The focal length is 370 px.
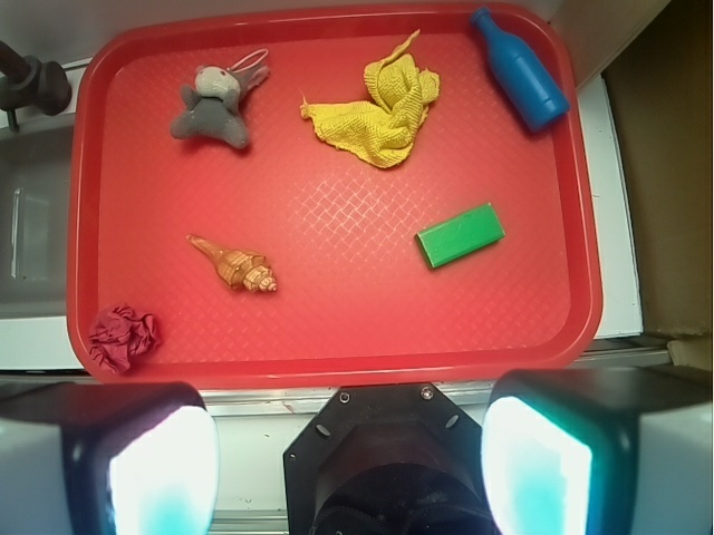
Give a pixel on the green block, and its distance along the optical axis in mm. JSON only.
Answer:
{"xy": [459, 235], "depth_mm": 280}

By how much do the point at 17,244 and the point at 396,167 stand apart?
349 millimetres

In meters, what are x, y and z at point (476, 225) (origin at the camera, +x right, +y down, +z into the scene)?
(0.105, -0.036, 0.280)

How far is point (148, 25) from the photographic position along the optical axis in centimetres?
30.7

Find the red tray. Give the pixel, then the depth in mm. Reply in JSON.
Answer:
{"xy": [335, 368], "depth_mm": 273}

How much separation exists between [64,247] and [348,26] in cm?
31.6

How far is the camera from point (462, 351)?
28.1 centimetres

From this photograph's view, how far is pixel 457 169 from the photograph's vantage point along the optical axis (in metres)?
0.296

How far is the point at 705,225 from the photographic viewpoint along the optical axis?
0.227 metres

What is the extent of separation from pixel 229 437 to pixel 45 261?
0.228m

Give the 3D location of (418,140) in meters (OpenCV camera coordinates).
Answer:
(0.065, -0.108, 0.299)

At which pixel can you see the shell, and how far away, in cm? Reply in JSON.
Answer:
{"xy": [234, 263], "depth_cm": 27.9}

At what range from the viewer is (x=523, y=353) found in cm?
27.4

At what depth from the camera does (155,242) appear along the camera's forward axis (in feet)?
0.977

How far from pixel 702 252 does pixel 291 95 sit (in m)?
0.332

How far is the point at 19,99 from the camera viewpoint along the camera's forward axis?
0.979ft

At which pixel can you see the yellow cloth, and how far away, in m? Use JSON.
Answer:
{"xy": [380, 106], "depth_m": 0.297}

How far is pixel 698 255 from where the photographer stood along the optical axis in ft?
0.768
